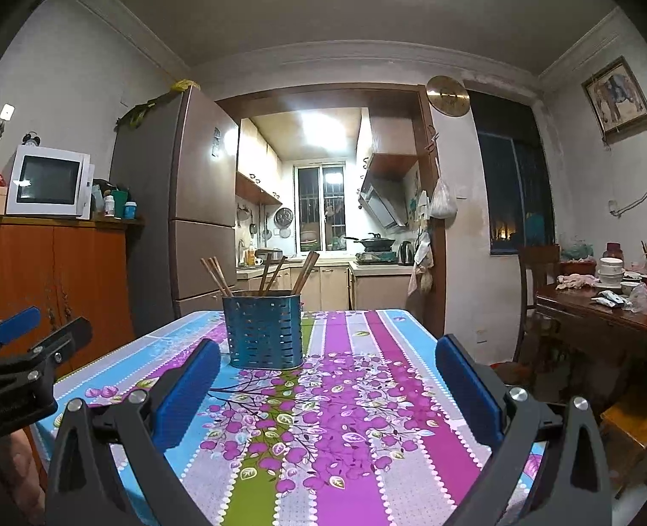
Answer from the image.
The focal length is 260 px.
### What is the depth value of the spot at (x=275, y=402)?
Depth: 34.3 centimetres.

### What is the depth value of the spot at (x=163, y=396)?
Depth: 6.8 centimetres.

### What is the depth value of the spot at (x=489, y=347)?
Depth: 156.0 centimetres.

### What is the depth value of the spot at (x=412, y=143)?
Depth: 181.5 centimetres.

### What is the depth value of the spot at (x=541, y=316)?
Depth: 143.1 centimetres.

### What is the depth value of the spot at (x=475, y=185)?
Depth: 152.2 centimetres.

